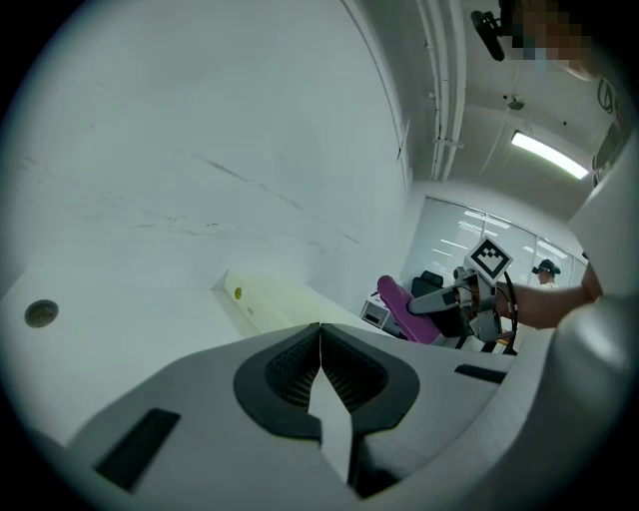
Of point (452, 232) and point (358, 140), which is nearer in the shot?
point (358, 140)

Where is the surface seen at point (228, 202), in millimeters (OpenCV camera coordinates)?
(-228, -128, 328)

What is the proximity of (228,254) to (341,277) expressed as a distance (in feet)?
2.711

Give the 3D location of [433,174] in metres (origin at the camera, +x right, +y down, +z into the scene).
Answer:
(1.996, -1.407, 2.115)

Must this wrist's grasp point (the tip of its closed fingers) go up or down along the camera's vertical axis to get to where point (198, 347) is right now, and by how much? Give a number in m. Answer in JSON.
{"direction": "down", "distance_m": 0.105}

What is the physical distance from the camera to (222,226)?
337 mm

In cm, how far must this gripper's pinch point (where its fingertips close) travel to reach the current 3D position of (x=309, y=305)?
30.1

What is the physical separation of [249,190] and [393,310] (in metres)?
0.433

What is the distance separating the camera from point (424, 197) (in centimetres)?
237.7

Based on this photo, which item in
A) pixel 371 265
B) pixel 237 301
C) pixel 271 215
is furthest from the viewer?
pixel 371 265

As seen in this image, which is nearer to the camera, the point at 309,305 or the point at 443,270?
the point at 309,305

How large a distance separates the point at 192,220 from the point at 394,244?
9.241ft

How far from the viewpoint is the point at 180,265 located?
0.908ft

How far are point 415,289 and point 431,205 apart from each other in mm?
1560

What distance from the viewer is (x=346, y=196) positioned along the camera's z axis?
2.491ft

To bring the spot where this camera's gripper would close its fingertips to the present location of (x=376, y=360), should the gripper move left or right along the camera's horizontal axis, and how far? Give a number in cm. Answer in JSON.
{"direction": "right", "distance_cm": 1.9}

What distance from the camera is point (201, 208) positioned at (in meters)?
0.282

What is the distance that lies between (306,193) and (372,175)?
0.673m

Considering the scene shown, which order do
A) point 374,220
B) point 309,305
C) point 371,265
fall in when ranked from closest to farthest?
point 309,305
point 374,220
point 371,265

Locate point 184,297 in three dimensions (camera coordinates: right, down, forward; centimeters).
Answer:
(-31.6, 10.3, 27.2)

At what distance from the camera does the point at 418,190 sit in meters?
2.431

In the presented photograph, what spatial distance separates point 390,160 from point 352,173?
2.484 ft

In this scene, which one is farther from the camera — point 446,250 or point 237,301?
point 446,250

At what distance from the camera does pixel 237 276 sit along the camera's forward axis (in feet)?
1.209

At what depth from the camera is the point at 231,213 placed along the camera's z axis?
0.345 metres

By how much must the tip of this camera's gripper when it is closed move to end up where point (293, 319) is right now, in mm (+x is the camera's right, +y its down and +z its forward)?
(-64, 81, 178)

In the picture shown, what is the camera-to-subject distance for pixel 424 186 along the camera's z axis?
7.785 ft
